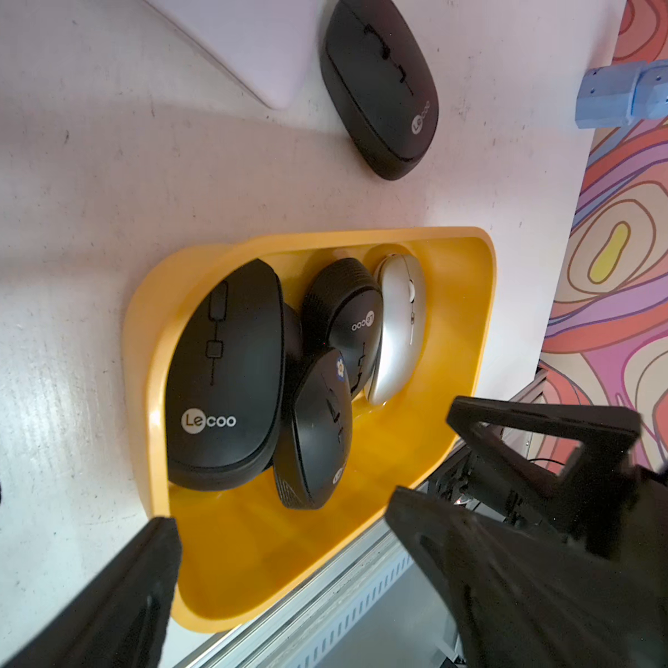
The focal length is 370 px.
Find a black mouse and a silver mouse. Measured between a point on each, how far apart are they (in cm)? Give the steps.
Black mouse: at (376, 70), depth ≈ 19.4 cm
Silver mouse: at (398, 274), depth ≈ 25.8 cm
Offset across the image ≈ 9.4 cm
Depth offset = 25.8 - 19.4 = 6.4 cm
Straight-line distance = √(offset across the image² + depth offset²) = √(9.4² + 6.4²) = 11.4 cm
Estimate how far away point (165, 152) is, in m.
0.157
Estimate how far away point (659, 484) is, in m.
0.157
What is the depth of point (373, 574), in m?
0.400
